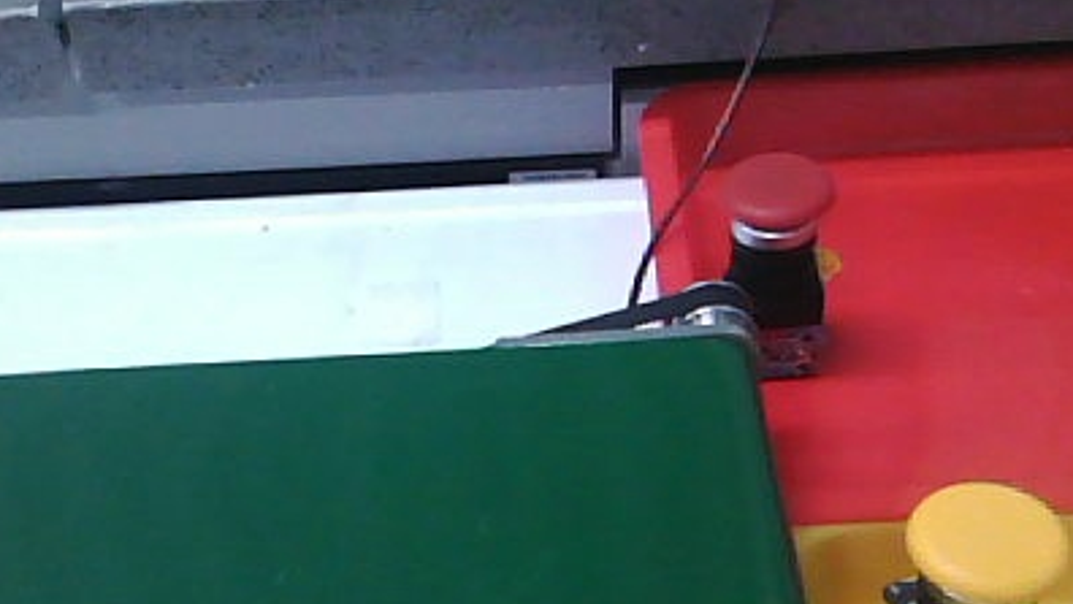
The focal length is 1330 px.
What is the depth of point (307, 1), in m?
0.53
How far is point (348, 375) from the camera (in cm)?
39.9
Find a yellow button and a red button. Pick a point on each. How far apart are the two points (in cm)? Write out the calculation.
Yellow button: at (987, 540), depth ≈ 32.6 cm
Red button: at (776, 193), depth ≈ 43.8 cm
Gap across the image ≈ 11.1 cm
Depth gap = 43.8 - 32.6 = 11.2 cm
Straight-line distance = √(gap across the image² + depth gap²) = √(11.1² + 11.2²) = 15.8 cm
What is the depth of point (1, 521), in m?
0.37
